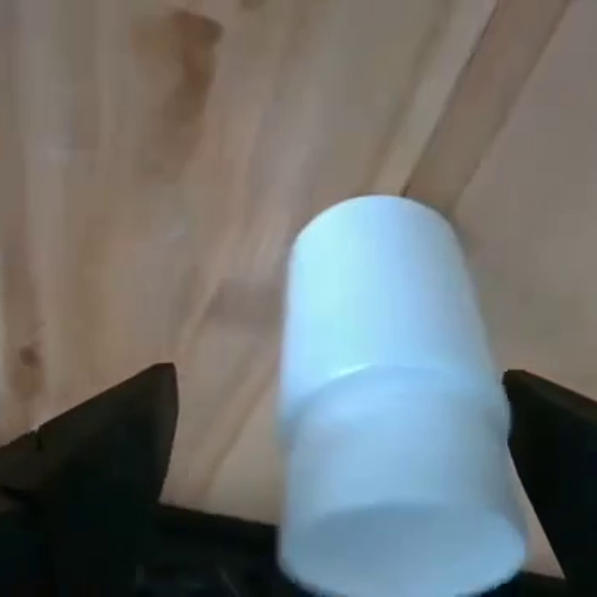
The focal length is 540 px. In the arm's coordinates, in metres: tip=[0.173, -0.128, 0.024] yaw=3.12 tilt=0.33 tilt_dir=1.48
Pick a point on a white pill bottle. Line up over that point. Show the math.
White pill bottle: at (382, 334)
Going straight down, the gripper lands at: (341, 281)
Offset right in the image ≈ 0.003 m
Offset up in the image ≈ 0.025 m, ignoring height (the point only appears below the landing spot because of the viewpoint)
Image right, in the arm's axes = (cos(yaw), sin(yaw)) = (cos(3.12), sin(3.12)) = (-1.000, 0.022)
Image up, in the arm's axes = (-sin(yaw), cos(yaw)) = (-0.022, -1.000)
Move = offset right × image right + offset up × image up = 0.003 × (-1.000, 0.022) + 0.025 × (-0.022, -1.000) = (-0.004, -0.025) m
New position = tip + move = (0.173, -0.128) + (-0.004, -0.025) = (0.169, -0.153) m
Length of the move = √((-0.004)² + (-0.025)²) = 0.025 m
Already lined up (within 0.02 m)? 0.025 ≥ 0.02, so no
